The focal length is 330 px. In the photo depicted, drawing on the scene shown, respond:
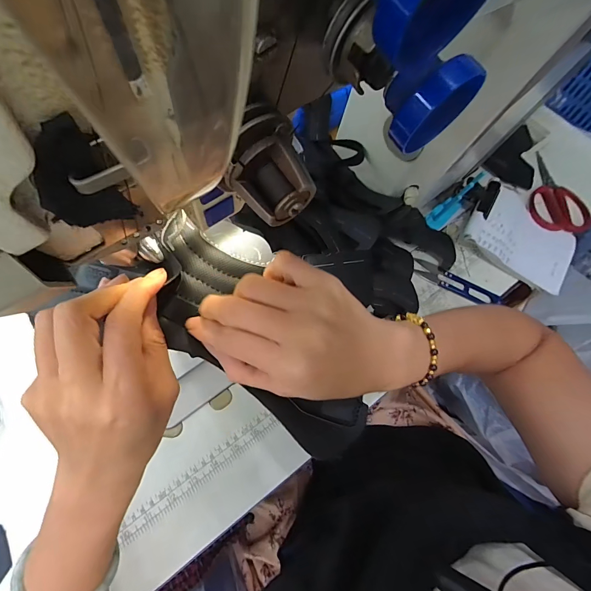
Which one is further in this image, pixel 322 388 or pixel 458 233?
pixel 458 233

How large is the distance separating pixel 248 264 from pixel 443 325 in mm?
178

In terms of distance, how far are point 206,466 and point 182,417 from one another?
0.057m

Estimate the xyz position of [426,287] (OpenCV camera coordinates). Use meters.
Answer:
(0.171, -0.010, 0.437)

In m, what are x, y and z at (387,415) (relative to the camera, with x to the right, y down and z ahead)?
(0.154, 0.200, 0.557)

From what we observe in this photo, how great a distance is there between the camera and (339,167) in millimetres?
397

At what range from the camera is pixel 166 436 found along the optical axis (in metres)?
0.356

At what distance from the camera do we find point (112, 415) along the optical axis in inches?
6.20

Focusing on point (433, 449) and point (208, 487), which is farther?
point (433, 449)

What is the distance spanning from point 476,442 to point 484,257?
36.6cm

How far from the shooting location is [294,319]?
0.171m

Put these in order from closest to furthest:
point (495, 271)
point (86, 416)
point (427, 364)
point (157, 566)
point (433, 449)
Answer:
point (86, 416)
point (427, 364)
point (157, 566)
point (495, 271)
point (433, 449)

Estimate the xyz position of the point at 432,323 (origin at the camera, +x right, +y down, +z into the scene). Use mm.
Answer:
(120, 24, 294)

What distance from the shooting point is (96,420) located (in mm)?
158

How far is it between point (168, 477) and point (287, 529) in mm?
229

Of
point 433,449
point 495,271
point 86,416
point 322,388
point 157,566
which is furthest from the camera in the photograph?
point 433,449

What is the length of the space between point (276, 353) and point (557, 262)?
46.2cm

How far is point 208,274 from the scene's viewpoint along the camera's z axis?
219mm

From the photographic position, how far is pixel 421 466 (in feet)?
1.612

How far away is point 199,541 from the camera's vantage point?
32.5cm

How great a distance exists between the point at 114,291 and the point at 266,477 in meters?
0.261

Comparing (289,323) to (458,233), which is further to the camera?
(458,233)

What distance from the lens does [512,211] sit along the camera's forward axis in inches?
17.99
